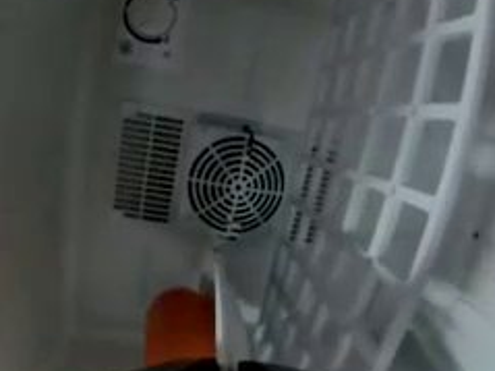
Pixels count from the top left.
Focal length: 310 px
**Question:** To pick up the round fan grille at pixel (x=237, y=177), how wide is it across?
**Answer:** I'd say 8 centimetres.

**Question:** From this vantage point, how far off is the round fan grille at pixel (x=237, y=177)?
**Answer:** 24 centimetres or so.

